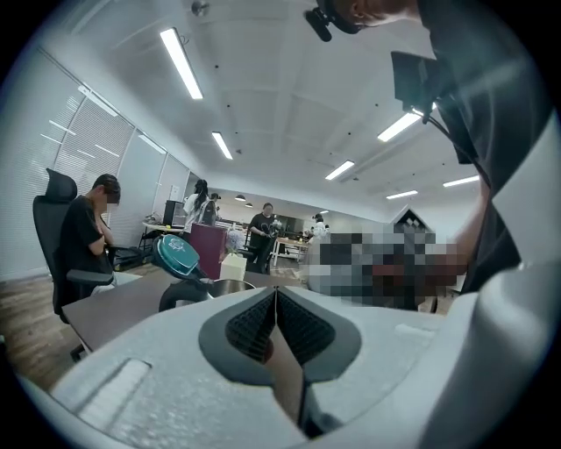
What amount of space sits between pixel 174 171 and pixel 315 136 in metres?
3.831

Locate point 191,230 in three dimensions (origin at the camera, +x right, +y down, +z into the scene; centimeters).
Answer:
(-43.1, 4.1, 59.8)

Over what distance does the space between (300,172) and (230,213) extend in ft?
10.322

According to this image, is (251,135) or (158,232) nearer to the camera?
(158,232)

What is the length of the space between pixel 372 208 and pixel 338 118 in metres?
4.066

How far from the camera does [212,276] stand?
604 millimetres

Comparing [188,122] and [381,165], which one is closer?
[188,122]

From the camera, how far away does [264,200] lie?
16.787ft

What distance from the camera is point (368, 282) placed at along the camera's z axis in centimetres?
13.6

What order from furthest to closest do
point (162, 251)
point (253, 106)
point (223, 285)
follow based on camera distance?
point (253, 106), point (223, 285), point (162, 251)

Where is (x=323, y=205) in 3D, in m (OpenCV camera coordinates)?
(1.788, -0.647, 5.045)

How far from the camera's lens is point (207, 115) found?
2.558m

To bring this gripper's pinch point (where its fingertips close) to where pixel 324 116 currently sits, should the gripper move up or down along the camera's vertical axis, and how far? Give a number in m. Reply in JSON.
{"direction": "up", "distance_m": 2.472}

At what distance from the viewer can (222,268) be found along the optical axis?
61.5 cm

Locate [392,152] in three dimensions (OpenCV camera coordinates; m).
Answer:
(3.111, -1.901, 2.687)

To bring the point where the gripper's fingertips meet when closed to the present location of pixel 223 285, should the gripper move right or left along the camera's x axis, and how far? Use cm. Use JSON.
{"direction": "left", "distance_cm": 11.1}

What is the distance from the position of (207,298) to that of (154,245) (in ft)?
0.381

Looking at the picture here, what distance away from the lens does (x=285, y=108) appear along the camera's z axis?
8.114 feet

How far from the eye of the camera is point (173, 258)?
0.161 m

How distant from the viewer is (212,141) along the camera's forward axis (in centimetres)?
364.5

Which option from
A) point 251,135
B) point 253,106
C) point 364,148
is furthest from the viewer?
point 251,135

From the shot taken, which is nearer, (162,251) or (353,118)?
(162,251)

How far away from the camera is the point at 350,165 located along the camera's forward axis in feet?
8.931

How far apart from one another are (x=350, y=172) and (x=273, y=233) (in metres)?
4.137

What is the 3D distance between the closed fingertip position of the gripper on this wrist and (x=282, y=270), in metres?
3.346

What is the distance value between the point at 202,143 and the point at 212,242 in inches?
177.00

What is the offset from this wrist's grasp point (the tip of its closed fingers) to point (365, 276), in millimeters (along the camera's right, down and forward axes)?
(99, 14, 29)
